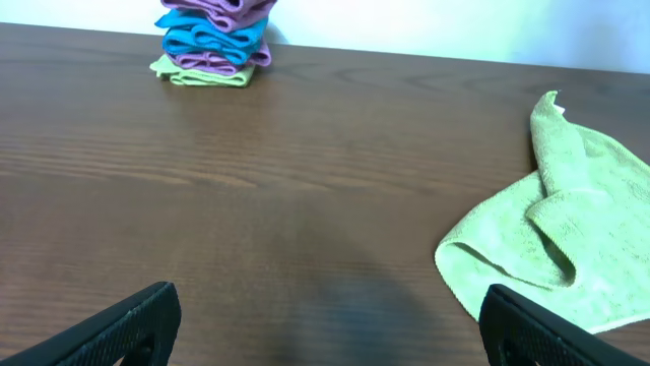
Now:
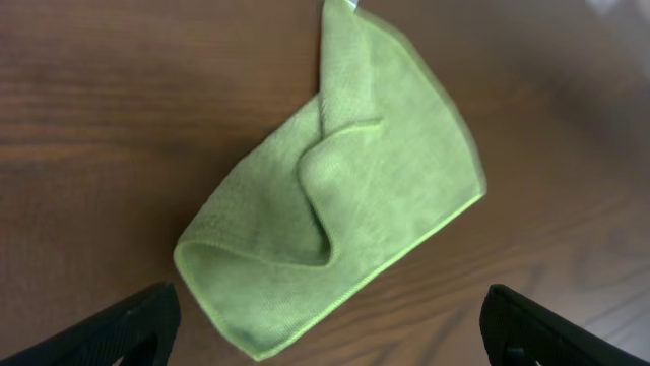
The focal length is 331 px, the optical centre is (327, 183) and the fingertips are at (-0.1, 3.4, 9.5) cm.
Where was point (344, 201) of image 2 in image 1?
[581, 239]
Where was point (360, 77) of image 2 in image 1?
[577, 157]
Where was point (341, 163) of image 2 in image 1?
[572, 211]
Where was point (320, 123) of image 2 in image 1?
[542, 188]
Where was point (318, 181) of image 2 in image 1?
[552, 221]
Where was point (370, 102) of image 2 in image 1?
[588, 180]
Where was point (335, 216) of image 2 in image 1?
[574, 247]
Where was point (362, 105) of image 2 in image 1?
[582, 177]
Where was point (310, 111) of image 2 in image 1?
[532, 178]
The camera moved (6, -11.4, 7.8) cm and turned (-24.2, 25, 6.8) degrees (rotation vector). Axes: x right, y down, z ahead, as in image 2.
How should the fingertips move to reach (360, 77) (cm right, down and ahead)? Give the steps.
Match in image 1: (577, 157)
Lens distortion: small
With the camera's turn undone = (577, 157) rotated by (24.2, -25, -6.8) degrees = (402, 1)
Shift in y = 1 - 77 = -76 px
Pixels from centre = 1 - 183 = -182 px
Depth = (focal length * move down - pixels from centre * move ahead) / shift = (331 * (-11.4) - (-182) * 7.8) / (-76) = (-3773.4 - (-1419.6)) / (-76) = -2353.8 / (-76) = 31.0 cm
Right of the camera = (x - centre x) * depth / focal length = (360 - 327) * 31.0 / 331 = 3.1 cm
Down from the camera = (y - centre y) * depth / focal length = (77 - 183) * 31.0 / 331 = -9.9 cm
Offset = (right, down, depth) - fingertips = (3.1, -9.9, 31.0) - (-0.1, 3.4, 9.5) = (3.2, -13.3, 21.5) cm
Is that point where the fingertips would close? no
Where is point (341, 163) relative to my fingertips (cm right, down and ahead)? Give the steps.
Match in image 1: (572, 211)
Lens distortion: small
With the camera's turn undone = (572, 211) rotated by (24.2, -25, -6.8) degrees = (395, 55)
Shift in y = 55 - 163 = -108 px
Pixels from centre = 55 - 183 = -128 px
Depth = (focal length * move down - pixels from centre * move ahead) / shift = (331 * (-11.4) - (-128) * 7.8) / (-108) = (-3773.4 - (-998.4)) / (-108) = -2775 / (-108) = 25.7 cm
Right of the camera = (x - centre x) * depth / focal length = (341 - 327) * 25.7 / 331 = 1.1 cm
Down from the camera = (y - centre y) * depth / focal length = (163 - 183) * 25.7 / 331 = -1.6 cm
Offset = (right, down, depth) - fingertips = (1.1, -1.6, 25.7) - (-0.1, 3.4, 9.5) = (1.2, -5.0, 16.2) cm
Is that point where the fingertips would close? no
